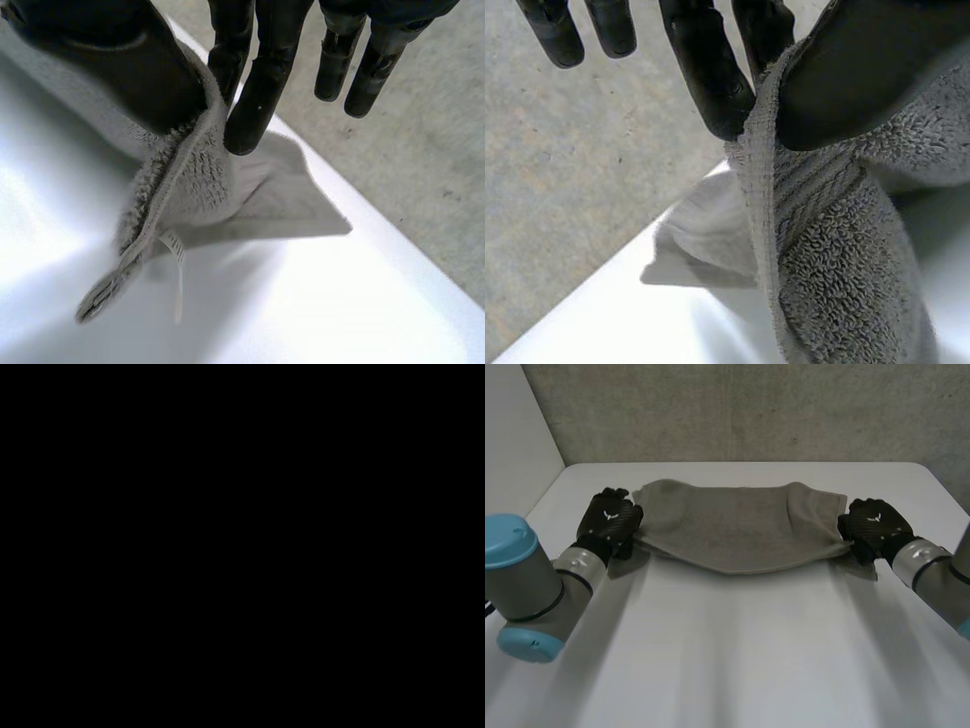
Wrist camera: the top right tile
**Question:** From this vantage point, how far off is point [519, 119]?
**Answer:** 22 inches or so.

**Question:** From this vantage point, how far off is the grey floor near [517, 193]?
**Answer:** 22 inches or so.

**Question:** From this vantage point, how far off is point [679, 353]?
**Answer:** 11 inches or so.

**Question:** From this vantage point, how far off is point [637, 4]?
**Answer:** 23 inches or so.

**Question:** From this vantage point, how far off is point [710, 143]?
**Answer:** 26 inches or so.

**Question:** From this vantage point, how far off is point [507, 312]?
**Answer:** 23 inches or so.

